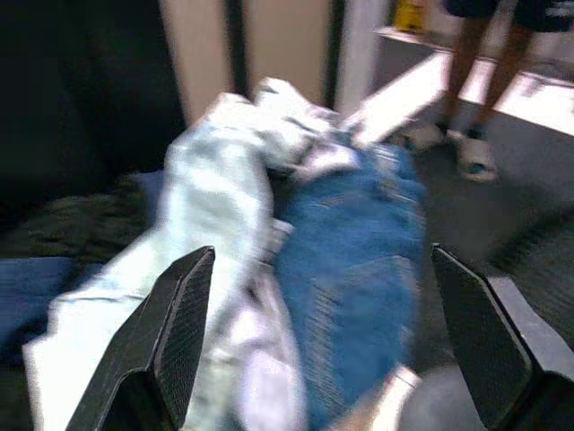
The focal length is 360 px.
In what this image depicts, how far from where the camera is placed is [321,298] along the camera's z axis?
0.214 meters

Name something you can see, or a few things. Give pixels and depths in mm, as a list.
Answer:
- pale garment (207,233): 222 mm

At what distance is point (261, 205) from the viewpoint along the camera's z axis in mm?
211

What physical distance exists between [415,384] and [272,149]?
0.721 metres

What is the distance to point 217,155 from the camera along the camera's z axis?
23.1 cm

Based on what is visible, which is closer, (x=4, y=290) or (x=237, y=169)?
(x=237, y=169)

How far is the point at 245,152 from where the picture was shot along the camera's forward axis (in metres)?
0.212

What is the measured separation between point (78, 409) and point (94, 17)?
14.29 inches

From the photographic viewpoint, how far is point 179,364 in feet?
0.255

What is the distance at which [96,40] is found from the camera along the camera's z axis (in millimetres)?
335

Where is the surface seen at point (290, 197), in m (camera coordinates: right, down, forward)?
(0.002, -0.010, 0.268)

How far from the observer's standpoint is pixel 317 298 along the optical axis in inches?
8.41

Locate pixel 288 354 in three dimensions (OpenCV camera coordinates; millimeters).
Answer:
(0, 75, 189)

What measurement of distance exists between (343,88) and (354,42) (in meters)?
0.137

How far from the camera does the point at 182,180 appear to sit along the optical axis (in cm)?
26.6

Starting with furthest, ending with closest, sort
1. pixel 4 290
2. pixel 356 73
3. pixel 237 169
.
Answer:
pixel 356 73
pixel 4 290
pixel 237 169

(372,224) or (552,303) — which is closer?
(372,224)

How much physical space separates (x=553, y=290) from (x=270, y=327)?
31.7 centimetres
